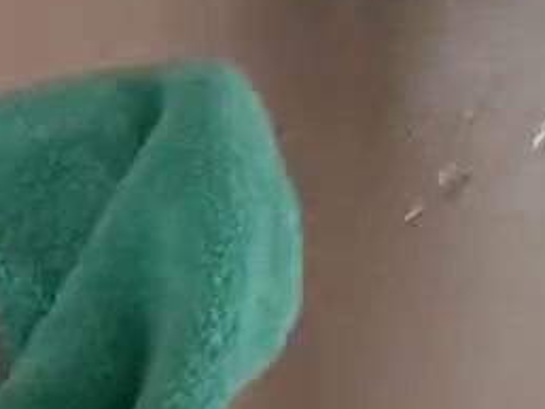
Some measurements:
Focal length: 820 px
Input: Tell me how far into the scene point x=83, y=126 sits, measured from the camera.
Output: 14.5 centimetres.
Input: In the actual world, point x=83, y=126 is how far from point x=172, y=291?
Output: 4.1 centimetres.
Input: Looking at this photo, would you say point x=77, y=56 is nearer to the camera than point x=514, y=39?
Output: Yes.
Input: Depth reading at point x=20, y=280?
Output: 13.8 centimetres.
